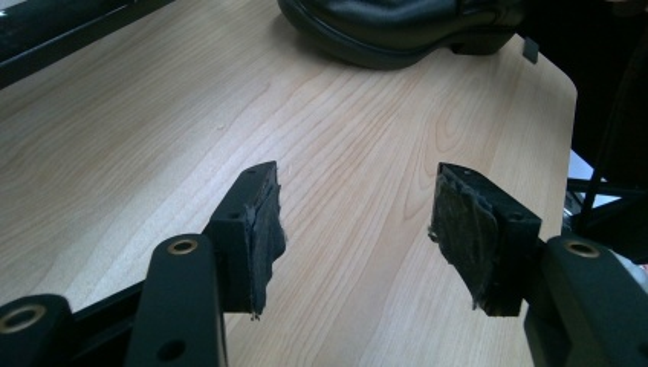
Along the camera's viewing axis, the point at (179, 112) is 193 mm out.
The z-distance from the camera to the point at (156, 217) is 163 mm.
Along the camera's viewing axis, the point at (63, 75) is 176 mm out.
The z-distance from the camera to the point at (517, 89) is 359 mm.
Of the two, the point at (106, 40) and the point at (474, 178), the farther is the point at (106, 40).
The distance of the point at (156, 217) from the point at (517, 89) is about 372 mm.
Along the camera's viewing axis, the point at (130, 155) is 171 mm out.
